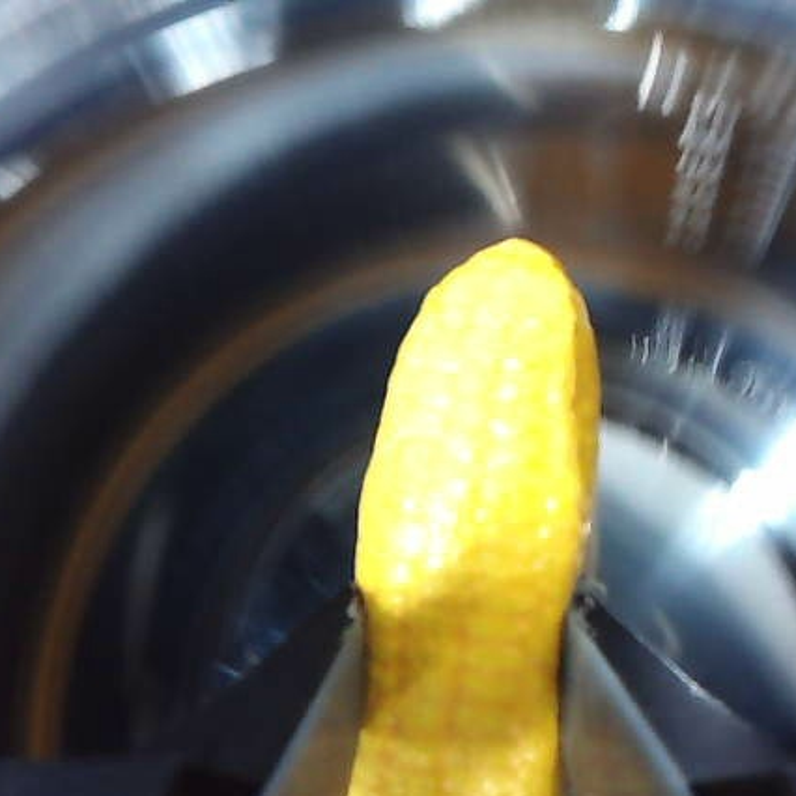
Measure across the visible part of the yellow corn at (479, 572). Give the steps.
Actual span ≈ 3.1 cm
Endpoints: (357, 561), (574, 581)
Span in the image = √((574 − 357)² + (581 − 561)²) = 218 px
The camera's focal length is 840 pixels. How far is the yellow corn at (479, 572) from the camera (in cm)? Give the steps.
Distance = focal length × actual span ÷ span in the image = 840 × 3.1 ÷ 218 = 11.9 cm
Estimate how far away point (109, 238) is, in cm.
15.4
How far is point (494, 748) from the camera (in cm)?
11.3
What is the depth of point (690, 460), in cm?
18.9
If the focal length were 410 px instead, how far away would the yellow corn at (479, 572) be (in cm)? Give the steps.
Distance = focal length × actual span ÷ span in the image = 410 × 3.1 ÷ 218 = 5.8 cm
